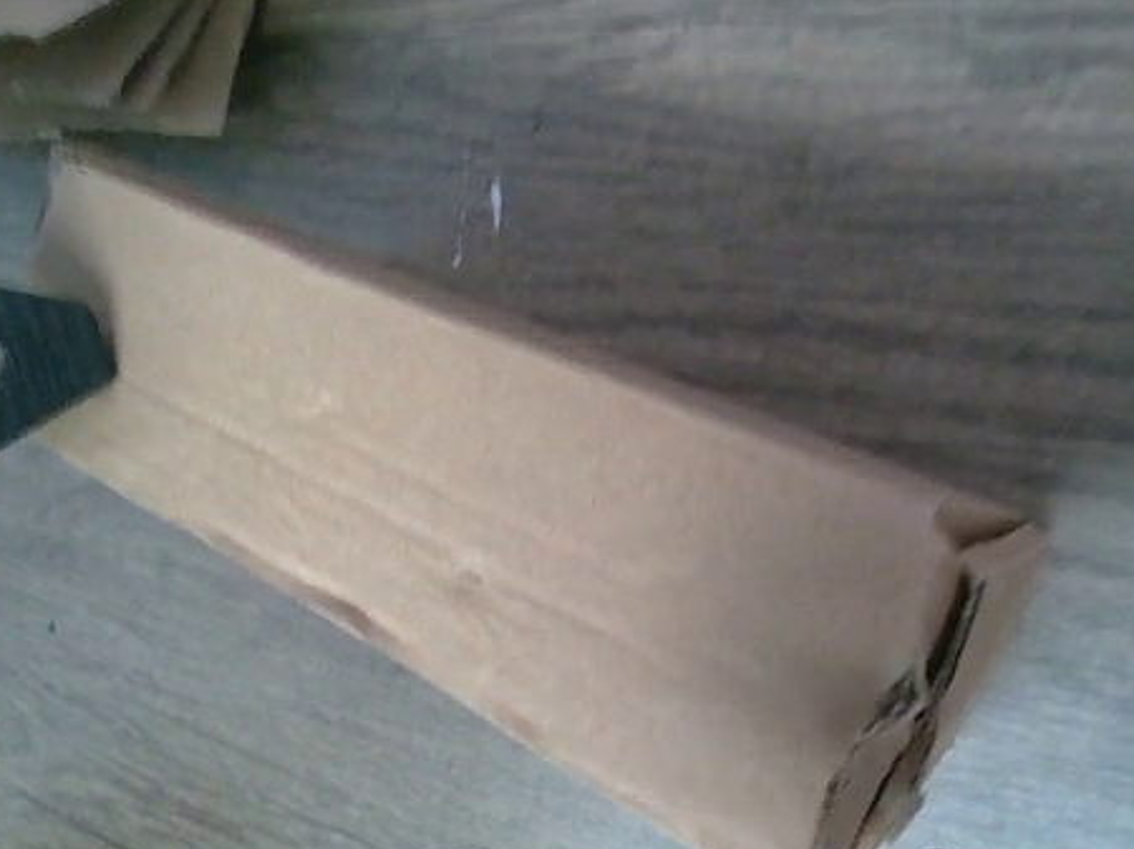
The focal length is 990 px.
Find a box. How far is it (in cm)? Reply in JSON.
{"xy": [729, 615], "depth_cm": 12.5}
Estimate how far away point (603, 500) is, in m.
0.13
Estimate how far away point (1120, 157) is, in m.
0.19
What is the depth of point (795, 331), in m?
0.22
